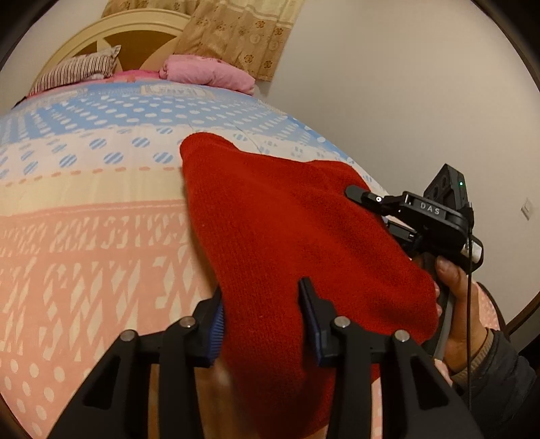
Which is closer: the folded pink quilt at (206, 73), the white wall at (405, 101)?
Pretty sure it's the folded pink quilt.
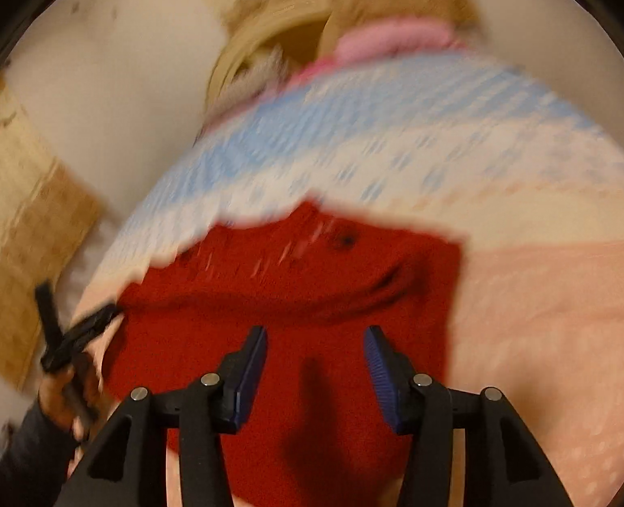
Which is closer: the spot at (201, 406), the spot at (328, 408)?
Pretty sure it's the spot at (201, 406).
